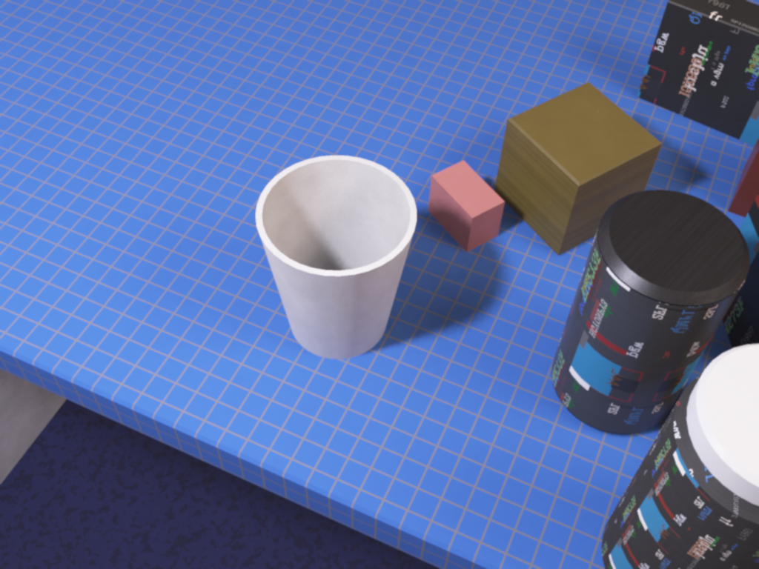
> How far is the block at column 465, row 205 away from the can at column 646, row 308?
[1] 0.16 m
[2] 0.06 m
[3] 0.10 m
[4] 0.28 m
1
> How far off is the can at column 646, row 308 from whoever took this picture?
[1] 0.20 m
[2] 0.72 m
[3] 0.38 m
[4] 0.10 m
3
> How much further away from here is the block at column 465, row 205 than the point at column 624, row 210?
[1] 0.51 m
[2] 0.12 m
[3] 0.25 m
2
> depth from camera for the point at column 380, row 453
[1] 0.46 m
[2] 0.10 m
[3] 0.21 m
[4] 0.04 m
1
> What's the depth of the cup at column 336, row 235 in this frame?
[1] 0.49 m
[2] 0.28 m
1
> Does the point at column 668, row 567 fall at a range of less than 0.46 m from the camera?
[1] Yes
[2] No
1
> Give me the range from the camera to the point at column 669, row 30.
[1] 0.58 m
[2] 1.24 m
1
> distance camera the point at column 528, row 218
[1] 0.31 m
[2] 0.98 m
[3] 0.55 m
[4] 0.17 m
3
